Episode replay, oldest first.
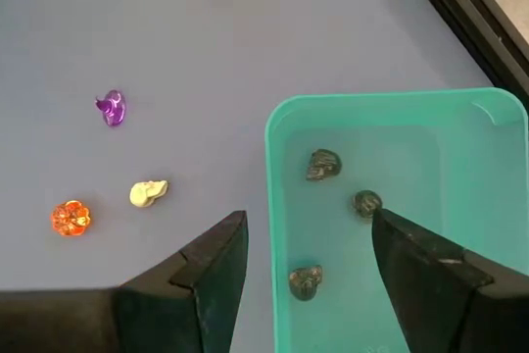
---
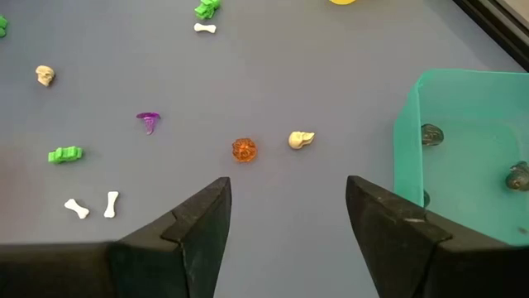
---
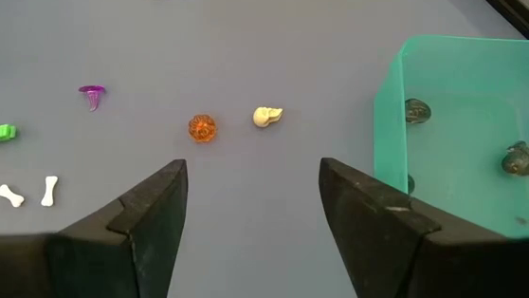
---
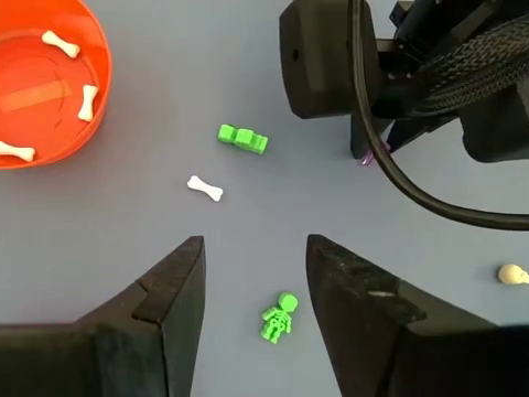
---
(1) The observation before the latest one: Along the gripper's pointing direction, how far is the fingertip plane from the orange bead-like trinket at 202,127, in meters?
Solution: 0.145
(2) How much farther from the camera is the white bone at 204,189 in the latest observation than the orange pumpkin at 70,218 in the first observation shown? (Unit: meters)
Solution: 0.043
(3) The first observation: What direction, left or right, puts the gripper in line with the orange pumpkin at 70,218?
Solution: left
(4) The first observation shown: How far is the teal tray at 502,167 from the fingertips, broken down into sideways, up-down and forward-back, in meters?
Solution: 0.103 right; 0.003 up; 0.056 forward
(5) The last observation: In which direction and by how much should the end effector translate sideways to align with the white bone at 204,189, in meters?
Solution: 0.023 left
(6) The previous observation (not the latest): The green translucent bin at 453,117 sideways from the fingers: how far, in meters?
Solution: 0.175 right
